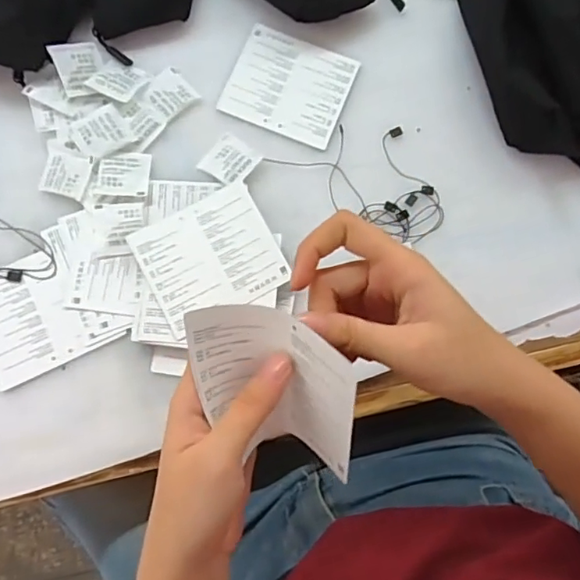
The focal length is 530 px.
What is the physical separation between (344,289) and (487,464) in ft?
0.782

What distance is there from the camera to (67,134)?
17.25 inches

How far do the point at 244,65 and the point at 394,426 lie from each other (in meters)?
0.343

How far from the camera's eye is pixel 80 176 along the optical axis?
1.412 ft

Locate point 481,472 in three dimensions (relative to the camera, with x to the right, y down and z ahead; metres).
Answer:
(0.151, 0.144, 0.415)

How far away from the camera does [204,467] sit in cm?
24.7

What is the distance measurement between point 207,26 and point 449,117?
228mm

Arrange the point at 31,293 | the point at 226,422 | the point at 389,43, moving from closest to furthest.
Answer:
1. the point at 226,422
2. the point at 31,293
3. the point at 389,43

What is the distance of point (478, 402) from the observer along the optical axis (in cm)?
25.8

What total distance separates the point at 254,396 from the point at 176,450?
0.045m

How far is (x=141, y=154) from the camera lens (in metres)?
0.438

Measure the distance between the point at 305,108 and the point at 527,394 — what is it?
0.305m

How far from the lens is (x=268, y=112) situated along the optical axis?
453 mm

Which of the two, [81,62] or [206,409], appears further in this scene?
[81,62]

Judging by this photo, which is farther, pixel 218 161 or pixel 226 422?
pixel 218 161

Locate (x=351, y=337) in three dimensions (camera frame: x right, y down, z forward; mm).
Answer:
(30, 23, 254)

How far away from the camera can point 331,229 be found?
0.864 ft

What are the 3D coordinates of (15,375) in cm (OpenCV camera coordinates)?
(-20.6, 6.4, 41.2)

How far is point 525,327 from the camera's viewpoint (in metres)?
0.426

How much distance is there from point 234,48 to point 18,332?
295mm

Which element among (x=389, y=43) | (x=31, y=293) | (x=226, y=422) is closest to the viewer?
(x=226, y=422)

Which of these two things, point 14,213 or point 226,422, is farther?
point 14,213

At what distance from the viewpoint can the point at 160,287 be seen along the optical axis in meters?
0.410
